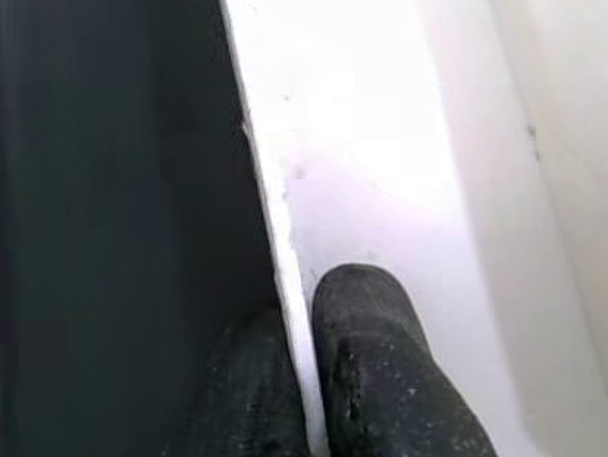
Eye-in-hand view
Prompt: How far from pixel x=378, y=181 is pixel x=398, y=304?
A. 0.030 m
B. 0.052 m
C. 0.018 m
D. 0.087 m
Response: B. 0.052 m

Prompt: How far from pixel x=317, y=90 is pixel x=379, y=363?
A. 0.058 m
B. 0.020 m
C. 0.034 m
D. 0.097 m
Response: D. 0.097 m

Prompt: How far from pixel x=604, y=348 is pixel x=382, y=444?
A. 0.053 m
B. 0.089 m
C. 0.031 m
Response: B. 0.089 m

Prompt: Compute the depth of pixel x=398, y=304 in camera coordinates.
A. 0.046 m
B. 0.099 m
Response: B. 0.099 m

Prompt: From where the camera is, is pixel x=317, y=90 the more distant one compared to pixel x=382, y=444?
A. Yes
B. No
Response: A. Yes

